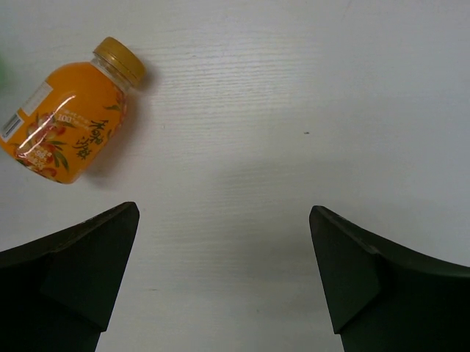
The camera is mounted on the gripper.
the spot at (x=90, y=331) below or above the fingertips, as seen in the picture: Below.
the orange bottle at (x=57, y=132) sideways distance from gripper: Left 124 millimetres.
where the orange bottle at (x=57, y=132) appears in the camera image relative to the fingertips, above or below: Above.
